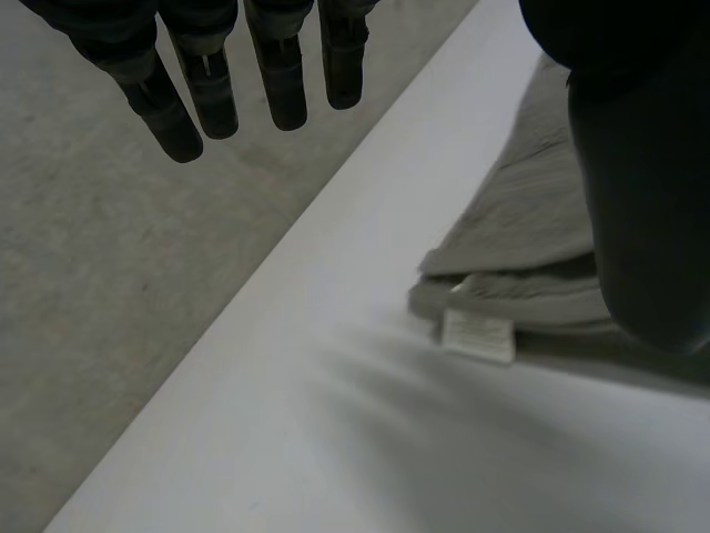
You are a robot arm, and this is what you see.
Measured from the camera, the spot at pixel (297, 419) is 33.7cm away.
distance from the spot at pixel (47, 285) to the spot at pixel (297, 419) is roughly 37.8cm
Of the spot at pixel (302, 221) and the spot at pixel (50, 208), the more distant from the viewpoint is the spot at pixel (302, 221).
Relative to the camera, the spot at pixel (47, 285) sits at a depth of 51.1cm.
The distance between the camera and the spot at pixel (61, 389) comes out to 52.5cm.
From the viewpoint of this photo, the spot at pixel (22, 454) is 50.9cm away.
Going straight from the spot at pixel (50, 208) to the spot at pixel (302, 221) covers 31.2cm.
